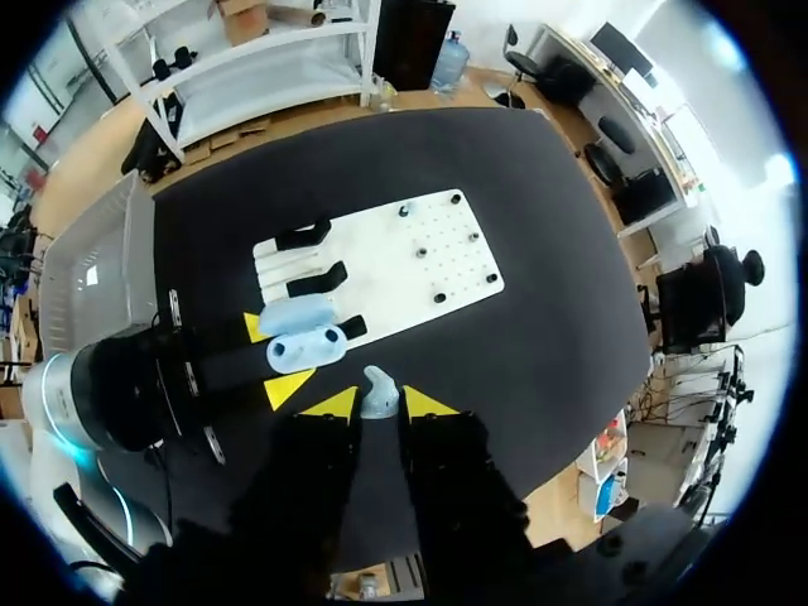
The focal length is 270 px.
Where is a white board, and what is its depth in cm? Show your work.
Location: (394, 283)
Edges: (359, 213), (397, 332)
Span in the image = √((397 − 359)² + (332 − 213)²) = 125 px
Actual span ≈ 15.7 cm
Distance from the camera = focal length × actual span / span in the image = 270 × 15.7 / 125 = 33.9 cm
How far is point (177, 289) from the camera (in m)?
0.281
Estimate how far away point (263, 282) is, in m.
0.296
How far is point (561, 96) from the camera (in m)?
1.546
